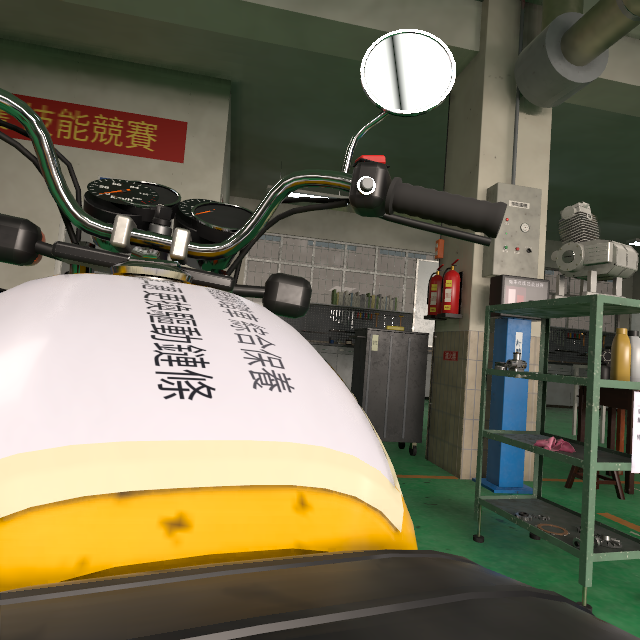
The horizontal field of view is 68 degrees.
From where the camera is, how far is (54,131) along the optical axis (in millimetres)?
4620

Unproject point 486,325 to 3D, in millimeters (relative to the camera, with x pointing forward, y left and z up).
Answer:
(2244, -796, -26)

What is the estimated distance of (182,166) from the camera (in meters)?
4.845

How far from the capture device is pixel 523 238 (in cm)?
331.8

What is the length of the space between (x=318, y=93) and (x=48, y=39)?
105.48 inches

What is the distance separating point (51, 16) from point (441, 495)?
5.095m

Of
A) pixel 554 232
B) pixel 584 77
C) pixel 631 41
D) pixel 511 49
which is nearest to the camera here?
pixel 584 77

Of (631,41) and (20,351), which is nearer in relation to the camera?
(20,351)

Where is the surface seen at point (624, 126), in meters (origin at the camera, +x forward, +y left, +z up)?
(5.285, -3.428, 2.178)

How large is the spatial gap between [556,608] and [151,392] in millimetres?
147

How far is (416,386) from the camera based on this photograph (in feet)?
12.874

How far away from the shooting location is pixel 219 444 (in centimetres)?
16.4

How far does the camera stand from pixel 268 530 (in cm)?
14.2

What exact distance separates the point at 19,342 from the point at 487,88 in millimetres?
3958

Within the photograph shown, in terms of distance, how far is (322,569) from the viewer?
0.120 m

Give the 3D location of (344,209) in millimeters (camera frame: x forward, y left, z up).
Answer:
(9187, -480, 2163)

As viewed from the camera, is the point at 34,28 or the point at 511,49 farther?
the point at 34,28

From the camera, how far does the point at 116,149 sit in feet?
15.498

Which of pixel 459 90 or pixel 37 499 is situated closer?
pixel 37 499

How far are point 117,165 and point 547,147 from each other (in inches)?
155.36

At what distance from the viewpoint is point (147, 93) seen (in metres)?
4.813

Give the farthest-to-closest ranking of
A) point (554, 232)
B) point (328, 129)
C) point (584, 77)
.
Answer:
point (554, 232)
point (328, 129)
point (584, 77)

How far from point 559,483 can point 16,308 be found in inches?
152.20
